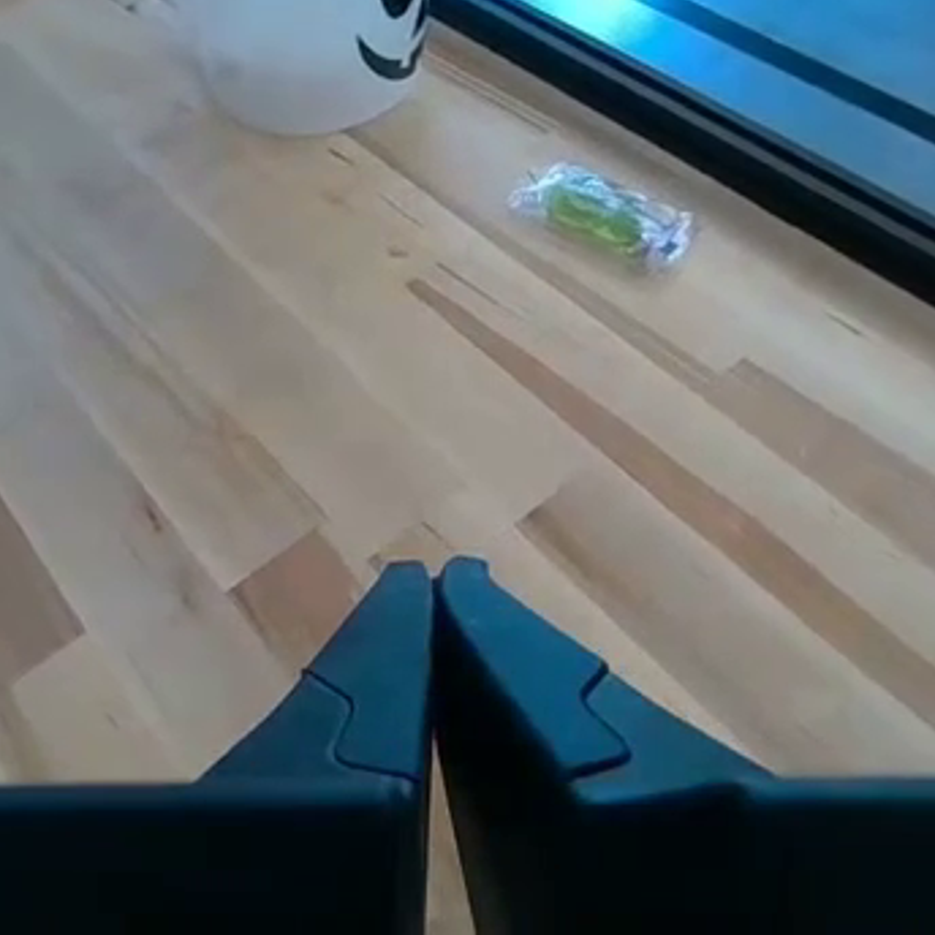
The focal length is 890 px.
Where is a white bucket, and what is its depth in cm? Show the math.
Position in the image: (303, 23)
Endpoints: (197, 46), (422, 46)
Size in the image = 422 - 197 = 225 px
Physical size ~ 10.6 cm
Distance = focal length * physical size / size in the image = 890 * 10.6 / 225 = 41.9 cm
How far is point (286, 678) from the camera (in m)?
0.28
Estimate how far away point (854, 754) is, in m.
0.25
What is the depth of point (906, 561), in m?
0.28
